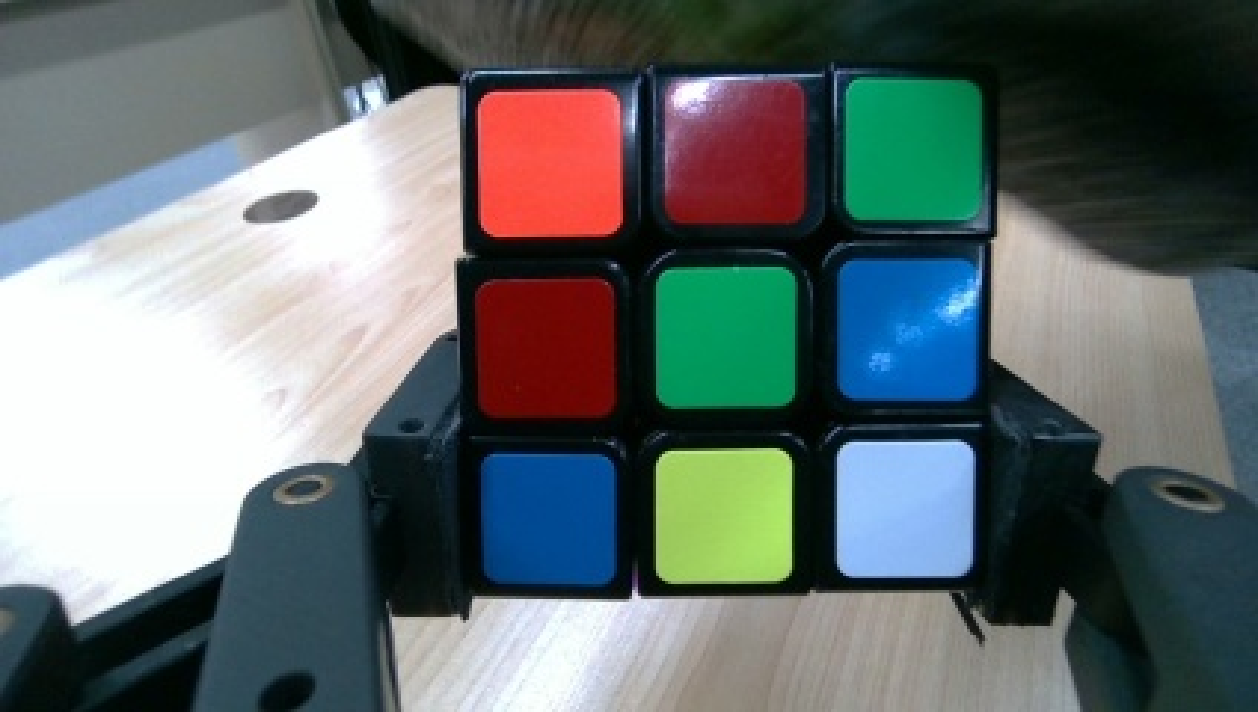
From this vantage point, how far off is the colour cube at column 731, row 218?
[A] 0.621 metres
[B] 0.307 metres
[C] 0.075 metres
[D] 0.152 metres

[C]

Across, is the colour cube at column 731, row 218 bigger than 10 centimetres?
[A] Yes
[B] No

[B]

